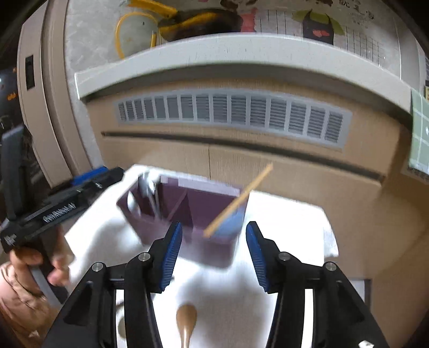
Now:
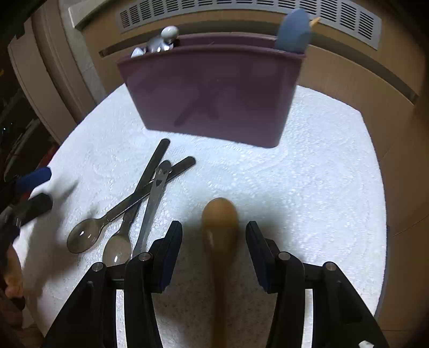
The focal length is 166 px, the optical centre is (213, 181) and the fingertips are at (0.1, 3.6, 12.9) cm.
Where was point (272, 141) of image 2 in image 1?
[226, 261]
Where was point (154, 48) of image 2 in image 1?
[144, 187]
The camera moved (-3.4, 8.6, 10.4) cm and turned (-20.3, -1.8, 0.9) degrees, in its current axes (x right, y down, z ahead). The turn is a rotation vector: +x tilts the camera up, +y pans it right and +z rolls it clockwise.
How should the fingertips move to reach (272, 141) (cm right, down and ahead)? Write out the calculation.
Same point in image 1: (226, 261)
Lens distortion: too large to triangulate
Depth by eye ≈ 16.1 cm
Right of the camera ≈ 6.1 cm
Down from the camera ≈ -4.2 cm
Offset = (right, down, depth) - fingertips = (6.1, -4.2, 16.1) - (0.1, 3.6, 12.9) = (6.0, -7.8, 3.2) cm
Would closing now pinch that exact spot? no
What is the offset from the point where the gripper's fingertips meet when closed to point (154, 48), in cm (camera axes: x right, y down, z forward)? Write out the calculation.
Same point in image 1: (144, 187)
Lens distortion: too large to triangulate
Depth by eye ≈ 14.9 cm
Right of the camera ≈ -7.5 cm
Down from the camera ≈ -17.1 cm
Offset = (right, down, depth) - fingertips = (-7.5, -17.1, 14.9) - (0.1, 3.6, 12.9) = (-7.6, -20.7, 2.0) cm
Would closing now pinch that exact spot? no
